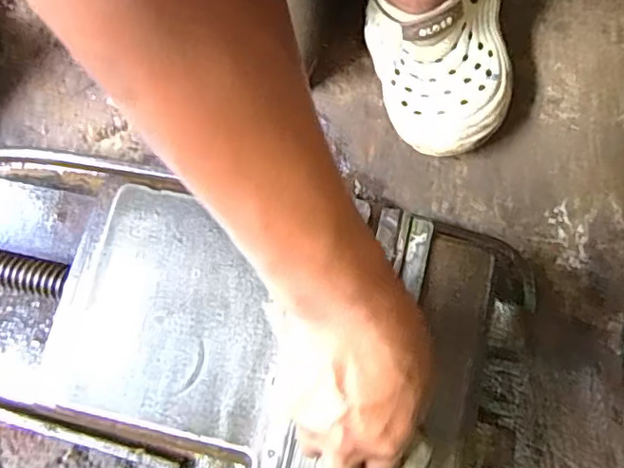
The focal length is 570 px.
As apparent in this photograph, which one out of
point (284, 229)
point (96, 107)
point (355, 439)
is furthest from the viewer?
point (96, 107)

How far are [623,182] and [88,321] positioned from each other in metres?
0.476

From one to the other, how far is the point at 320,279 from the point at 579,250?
34.7 cm

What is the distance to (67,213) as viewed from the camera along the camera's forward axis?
0.481m

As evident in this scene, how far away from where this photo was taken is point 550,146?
0.537 metres

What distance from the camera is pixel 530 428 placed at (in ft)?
1.603

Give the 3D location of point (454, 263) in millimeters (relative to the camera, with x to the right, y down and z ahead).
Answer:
(98, 20, 390)

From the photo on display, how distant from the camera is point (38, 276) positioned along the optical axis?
47.6 cm

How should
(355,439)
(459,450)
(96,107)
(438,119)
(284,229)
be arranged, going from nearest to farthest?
(284,229), (355,439), (459,450), (438,119), (96,107)

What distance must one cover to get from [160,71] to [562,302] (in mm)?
434

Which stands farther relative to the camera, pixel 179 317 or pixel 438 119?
pixel 438 119

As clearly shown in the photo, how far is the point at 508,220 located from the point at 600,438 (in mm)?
200

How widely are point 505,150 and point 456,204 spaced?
0.072 meters

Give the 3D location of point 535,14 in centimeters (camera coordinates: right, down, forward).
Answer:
(22.7, -22.3, 56.9)

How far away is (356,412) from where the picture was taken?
0.289 m

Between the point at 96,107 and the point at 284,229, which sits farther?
the point at 96,107

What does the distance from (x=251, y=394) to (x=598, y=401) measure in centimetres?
30.6

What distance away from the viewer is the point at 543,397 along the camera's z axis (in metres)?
0.492

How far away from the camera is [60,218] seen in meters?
0.484

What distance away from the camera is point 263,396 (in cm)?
38.1

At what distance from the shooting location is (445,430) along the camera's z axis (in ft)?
1.205

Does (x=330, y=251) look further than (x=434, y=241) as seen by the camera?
No

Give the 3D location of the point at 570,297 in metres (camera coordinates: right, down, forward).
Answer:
(0.233, 0.057, 0.508)
